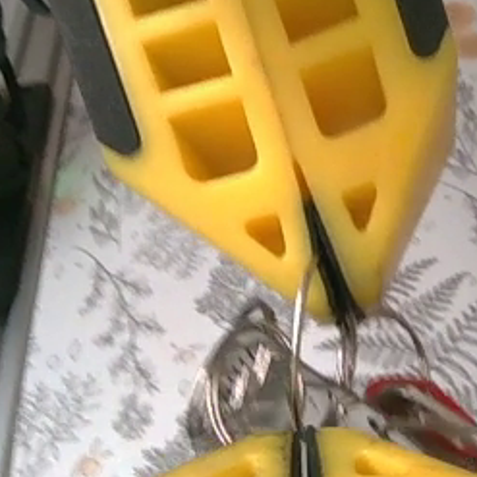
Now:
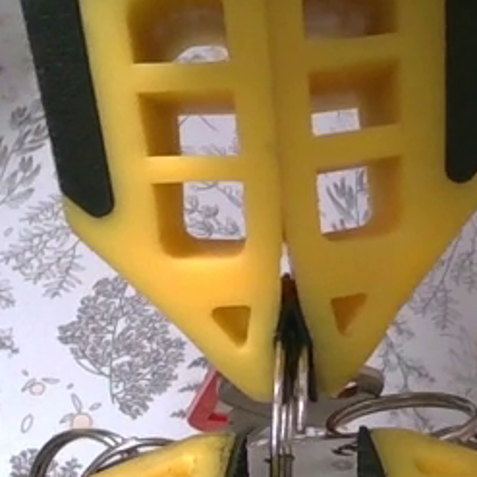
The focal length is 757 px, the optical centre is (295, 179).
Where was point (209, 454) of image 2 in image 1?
on the gripper
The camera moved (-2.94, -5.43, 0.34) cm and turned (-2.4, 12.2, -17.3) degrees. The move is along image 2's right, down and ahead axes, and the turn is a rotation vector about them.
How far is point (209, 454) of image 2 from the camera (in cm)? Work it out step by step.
Same point in image 1: it moves with the camera, so can't triangulate
Depth ≈ 8.2 cm
